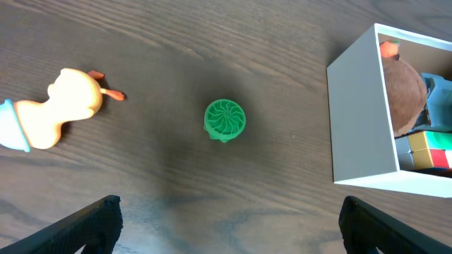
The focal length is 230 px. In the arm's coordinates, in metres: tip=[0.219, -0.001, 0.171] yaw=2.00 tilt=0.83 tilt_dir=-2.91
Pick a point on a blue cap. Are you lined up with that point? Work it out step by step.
Blue cap: pixel (13, 140)
Going straight down, the gripper lands at: (192, 210)
Error right in the picture ≈ -0.177 m
Error up in the picture ≈ 0.061 m
Picture right, in the arm's axes = (cos(yaw), sin(yaw)) = (cos(2.00), sin(2.00)) = (-0.416, 0.909)
Picture up, in the arm's axes = (-sin(yaw), cos(yaw)) = (-0.909, -0.416)
Move = error right × picture right + error up × picture up = -0.177 × (-0.416, 0.909) + 0.061 × (-0.909, -0.416) = (0.018, -0.186) m
New position = tip + move = (0.219, -0.001) + (0.018, -0.186) = (0.237, -0.187) m
Distance to move = √(0.018² + (-0.186)²) = 0.187 m
Lined up (within 0.02 m)? 0.187 ≥ 0.02, so no
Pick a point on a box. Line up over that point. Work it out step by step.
Box: pixel (363, 142)
Going straight down, the gripper lands at: (192, 210)
Error right in the picture ≈ 0.189 m
Error up in the picture ≈ 0.076 m
Picture right, in the arm's axes = (cos(yaw), sin(yaw)) = (cos(2.00), sin(2.00)) = (-0.416, 0.909)
Picture up, in the arm's axes = (-sin(yaw), cos(yaw)) = (-0.909, -0.416)
Move = error right × picture right + error up × picture up = 0.189 × (-0.416, 0.909) + 0.076 × (-0.909, -0.416) = (-0.148, 0.140) m
New position = tip + move = (0.219, -0.001) + (-0.148, 0.140) = (0.071, 0.139) m
Distance to move = √((-0.148)² + 0.140²) = 0.204 m
Lined up to begin with (within 0.02 m)? 0.204 ≥ 0.02, so no
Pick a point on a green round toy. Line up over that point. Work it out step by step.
Green round toy: pixel (224, 120)
Going straight down, the gripper lands at: (192, 210)
Error right in the picture ≈ 0.031 m
Error up in the picture ≈ 0.104 m
Picture right, in the arm's axes = (cos(yaw), sin(yaw)) = (cos(2.00), sin(2.00)) = (-0.416, 0.909)
Picture up, in the arm's axes = (-sin(yaw), cos(yaw)) = (-0.909, -0.416)
Move = error right × picture right + error up × picture up = 0.031 × (-0.416, 0.909) + 0.104 × (-0.909, -0.416) = (-0.107, -0.015) m
New position = tip + move = (0.219, -0.001) + (-0.107, -0.015) = (0.112, -0.016) m
Distance to move = √((-0.107)² + (-0.015)²) = 0.108 m
Lined up to begin with (within 0.02 m)? 0.108 ≥ 0.02, so no
